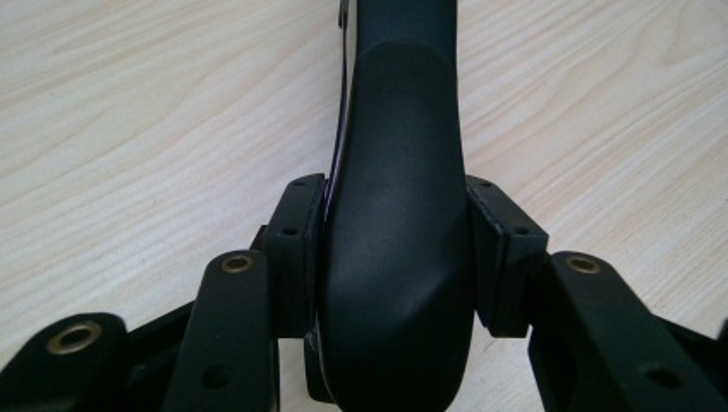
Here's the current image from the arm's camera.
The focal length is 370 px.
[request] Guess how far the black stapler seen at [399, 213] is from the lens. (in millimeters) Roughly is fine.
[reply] About 90 millimetres.
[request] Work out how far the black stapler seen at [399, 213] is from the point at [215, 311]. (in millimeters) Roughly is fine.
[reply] Close to 46 millimetres.
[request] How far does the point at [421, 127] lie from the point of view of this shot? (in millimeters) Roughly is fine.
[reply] Looks like 100 millimetres.
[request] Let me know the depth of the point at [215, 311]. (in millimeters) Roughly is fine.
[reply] The depth is 62 millimetres.
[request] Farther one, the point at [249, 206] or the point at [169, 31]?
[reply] The farther one is the point at [169, 31].
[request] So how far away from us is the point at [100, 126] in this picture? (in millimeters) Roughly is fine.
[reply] I'd estimate 184 millimetres.
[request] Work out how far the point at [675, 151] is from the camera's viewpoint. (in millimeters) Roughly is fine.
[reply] Its depth is about 203 millimetres.
